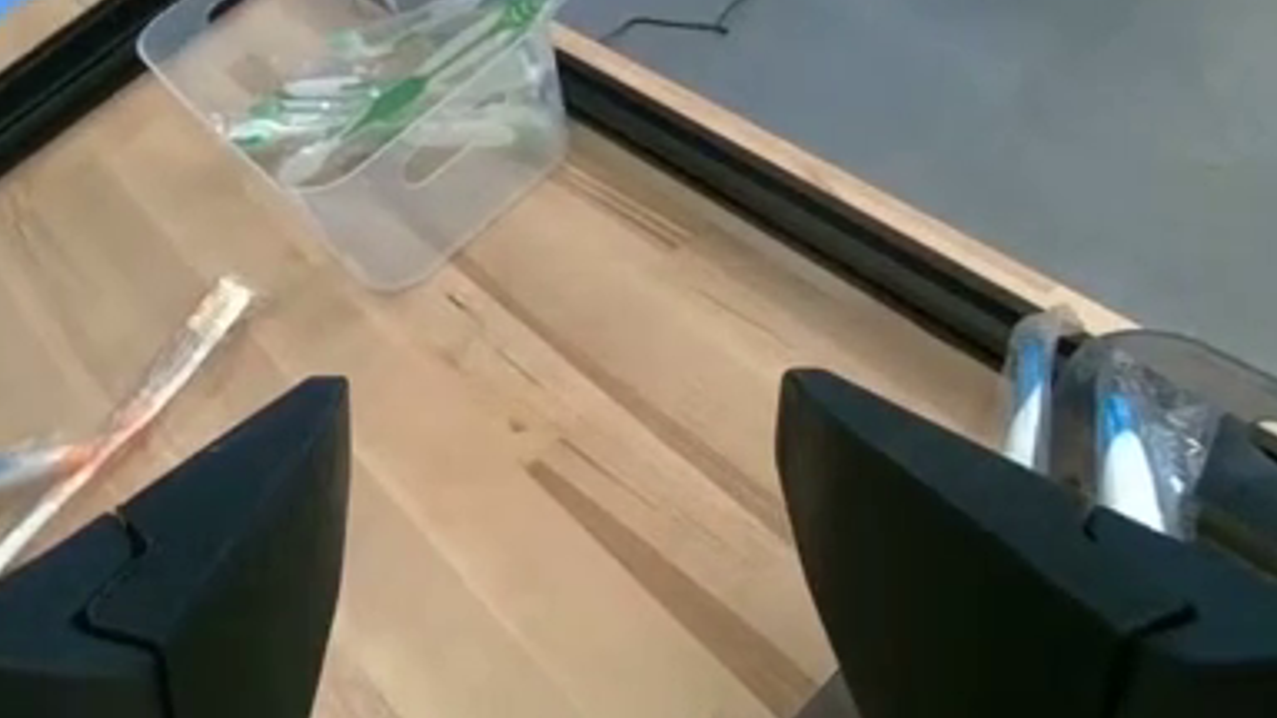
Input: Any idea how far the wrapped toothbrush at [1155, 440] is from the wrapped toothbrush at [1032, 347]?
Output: 3.7 centimeters
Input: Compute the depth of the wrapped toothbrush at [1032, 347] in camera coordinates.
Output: 29.4 centimeters
